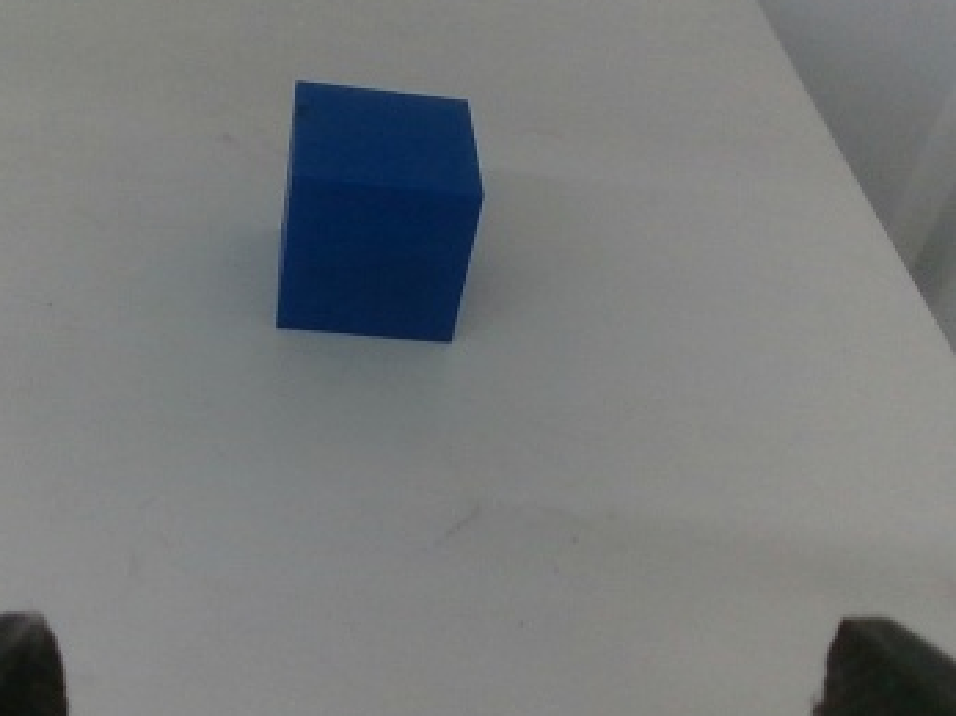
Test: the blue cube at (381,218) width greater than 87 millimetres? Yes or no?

no

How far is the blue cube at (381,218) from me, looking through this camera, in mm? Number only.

330

